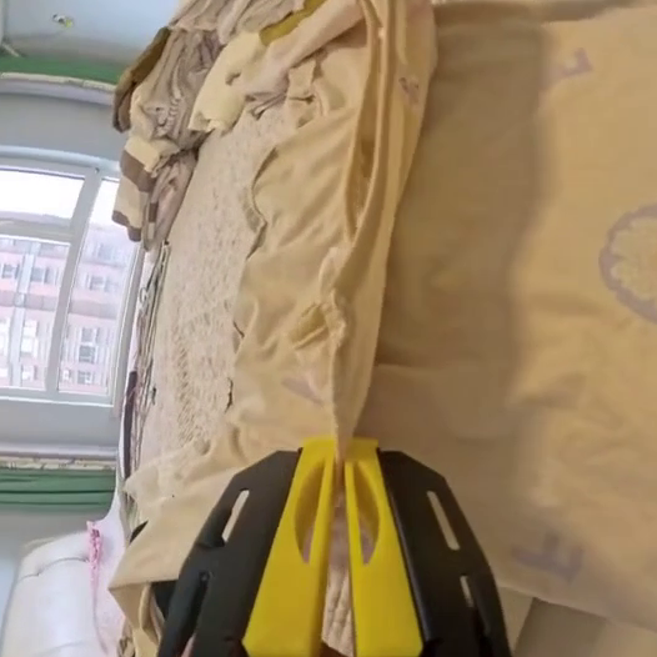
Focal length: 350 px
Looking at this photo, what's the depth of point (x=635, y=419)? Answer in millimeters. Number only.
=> 107
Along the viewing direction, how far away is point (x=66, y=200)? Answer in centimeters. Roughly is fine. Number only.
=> 218
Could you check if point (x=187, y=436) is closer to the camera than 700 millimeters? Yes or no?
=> yes
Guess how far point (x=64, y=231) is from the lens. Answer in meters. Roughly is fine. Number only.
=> 2.16
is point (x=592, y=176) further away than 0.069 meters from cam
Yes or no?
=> yes
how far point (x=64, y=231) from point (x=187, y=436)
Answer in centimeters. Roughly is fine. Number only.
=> 255
